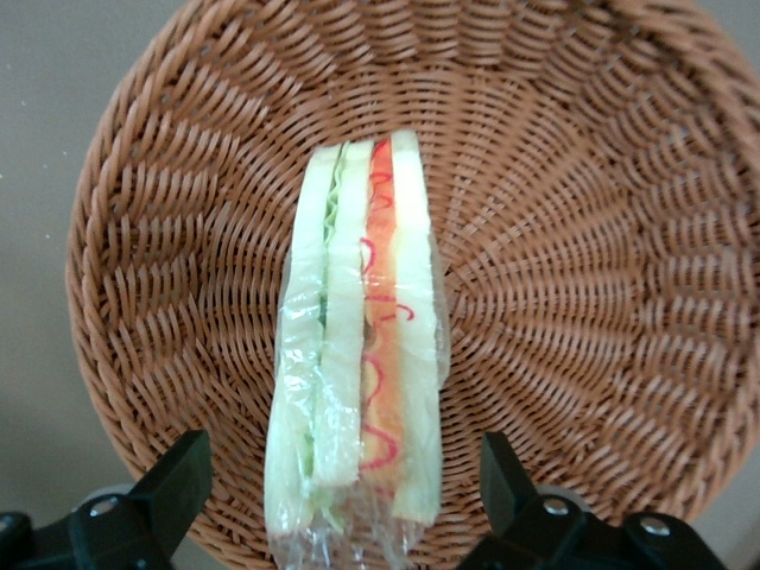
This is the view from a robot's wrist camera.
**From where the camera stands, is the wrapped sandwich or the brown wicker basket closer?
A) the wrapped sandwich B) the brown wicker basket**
A)

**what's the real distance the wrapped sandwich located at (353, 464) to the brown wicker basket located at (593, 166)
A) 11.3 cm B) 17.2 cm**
B)

